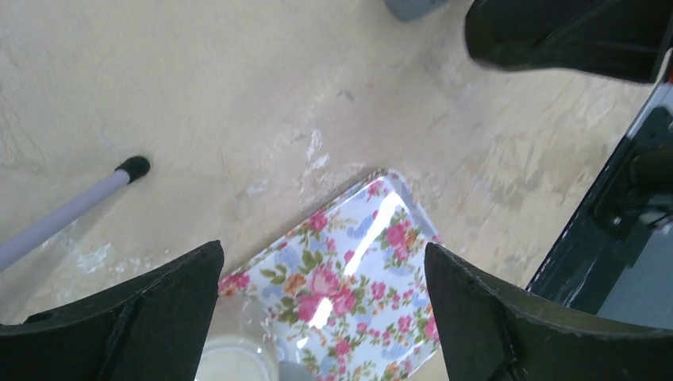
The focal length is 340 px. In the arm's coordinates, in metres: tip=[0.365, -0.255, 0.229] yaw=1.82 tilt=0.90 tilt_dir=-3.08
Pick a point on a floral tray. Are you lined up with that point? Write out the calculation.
Floral tray: pixel (335, 279)
Where the gripper would land, going straight down: (285, 223)
Gap right in the image ≈ 0.054 m
Gap up in the image ≈ -0.061 m
Image right, in the arm's axes = (cos(yaw), sin(yaw)) = (cos(1.82), sin(1.82)) = (-0.247, 0.969)
Image up, in the arm's axes = (-sin(yaw), cos(yaw)) = (-0.969, -0.247)
Move = gap right × image right + gap up × image up = 0.054 × (-0.247, 0.969) + (-0.061) × (-0.969, -0.247) = (0.046, 0.067) m
Goal = tip + move = (0.365, -0.255) + (0.046, 0.067) = (0.411, -0.188) m
Distance to move = √(0.046² + 0.067²) = 0.081 m
Lined up (within 0.02 m)? 0.081 ≥ 0.02, so no
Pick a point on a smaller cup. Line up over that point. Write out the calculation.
Smaller cup: pixel (239, 356)
Where the gripper would land, going straight down: (285, 223)
Gap right in the image ≈ -0.040 m
Gap up in the image ≈ -0.097 m
Image right, in the arm's axes = (cos(yaw), sin(yaw)) = (cos(1.82), sin(1.82)) = (-0.247, 0.969)
Image up, in the arm's axes = (-sin(yaw), cos(yaw)) = (-0.969, -0.247)
Move = gap right × image right + gap up × image up = -0.040 × (-0.247, 0.969) + (-0.097) × (-0.969, -0.247) = (0.104, -0.015) m
Goal = tip + move = (0.365, -0.255) + (0.104, -0.015) = (0.469, -0.270) m
Distance to move = √(0.104² + (-0.015)²) = 0.105 m
Lined up already (within 0.02 m)? 0.105 ≥ 0.02, so no
